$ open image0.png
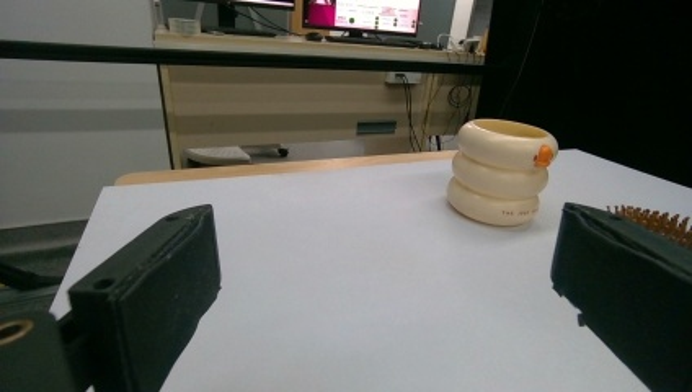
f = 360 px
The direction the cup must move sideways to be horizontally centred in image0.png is left.
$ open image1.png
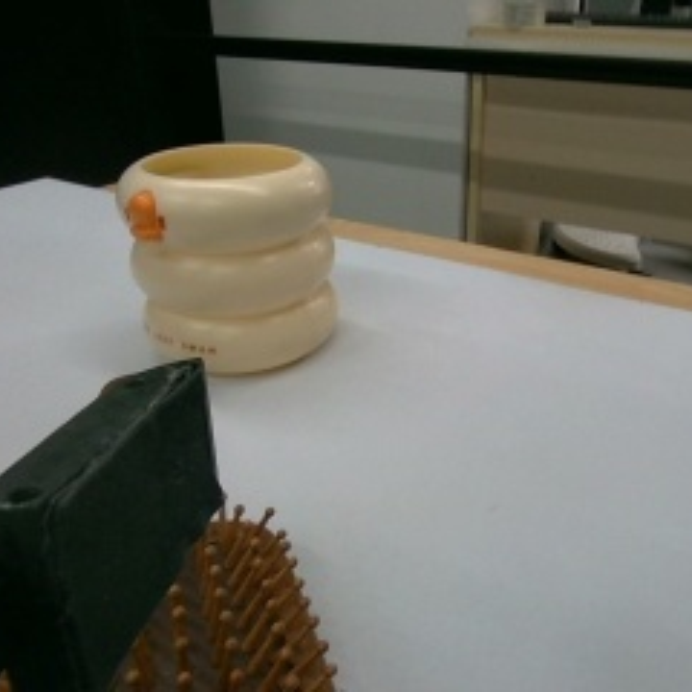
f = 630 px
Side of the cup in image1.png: left.
